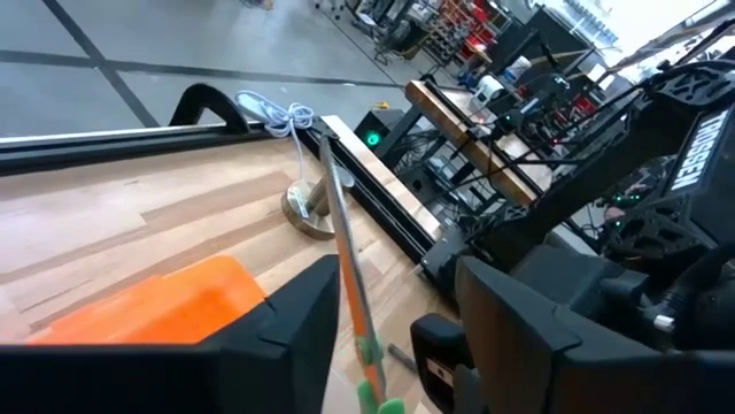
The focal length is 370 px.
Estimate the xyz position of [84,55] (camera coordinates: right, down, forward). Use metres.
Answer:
(-1.304, -0.704, 1.677)

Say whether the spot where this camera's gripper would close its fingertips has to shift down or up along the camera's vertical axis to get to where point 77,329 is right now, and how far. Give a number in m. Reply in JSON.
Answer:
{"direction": "down", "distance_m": 0.060}

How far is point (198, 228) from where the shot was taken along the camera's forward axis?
1.289 ft

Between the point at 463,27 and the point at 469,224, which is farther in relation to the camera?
the point at 463,27

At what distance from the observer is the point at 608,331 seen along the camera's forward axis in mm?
64

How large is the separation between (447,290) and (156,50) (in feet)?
7.305

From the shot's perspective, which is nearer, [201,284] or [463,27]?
[201,284]

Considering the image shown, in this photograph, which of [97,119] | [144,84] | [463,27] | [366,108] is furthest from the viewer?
[463,27]

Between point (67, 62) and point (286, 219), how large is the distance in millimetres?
1745

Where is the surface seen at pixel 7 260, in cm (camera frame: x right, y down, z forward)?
(-26.6, 3.7, 27.0)

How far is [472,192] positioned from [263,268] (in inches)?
94.10

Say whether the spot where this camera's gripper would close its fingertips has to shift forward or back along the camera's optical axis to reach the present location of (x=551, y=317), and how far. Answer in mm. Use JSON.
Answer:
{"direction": "back", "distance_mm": 42}

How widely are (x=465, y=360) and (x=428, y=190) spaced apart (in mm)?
2304

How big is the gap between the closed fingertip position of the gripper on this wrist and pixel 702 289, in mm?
158

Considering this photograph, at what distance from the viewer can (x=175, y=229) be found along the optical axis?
375mm

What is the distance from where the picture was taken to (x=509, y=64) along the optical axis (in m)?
2.898

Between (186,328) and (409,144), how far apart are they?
1887 millimetres

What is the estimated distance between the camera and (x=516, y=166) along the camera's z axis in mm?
1628

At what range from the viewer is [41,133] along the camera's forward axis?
1285 millimetres

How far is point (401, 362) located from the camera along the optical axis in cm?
44.5

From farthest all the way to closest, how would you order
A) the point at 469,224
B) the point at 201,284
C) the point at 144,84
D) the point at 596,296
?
1. the point at 144,84
2. the point at 469,224
3. the point at 201,284
4. the point at 596,296

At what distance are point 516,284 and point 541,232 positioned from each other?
474mm

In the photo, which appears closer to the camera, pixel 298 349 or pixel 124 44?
pixel 298 349

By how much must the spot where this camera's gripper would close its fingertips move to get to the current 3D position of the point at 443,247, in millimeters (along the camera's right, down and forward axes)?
(117, 46, 536)

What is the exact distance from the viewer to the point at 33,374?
0.111ft

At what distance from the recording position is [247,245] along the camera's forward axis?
1.376ft

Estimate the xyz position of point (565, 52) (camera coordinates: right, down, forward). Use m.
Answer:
(1.690, -1.366, 3.190)
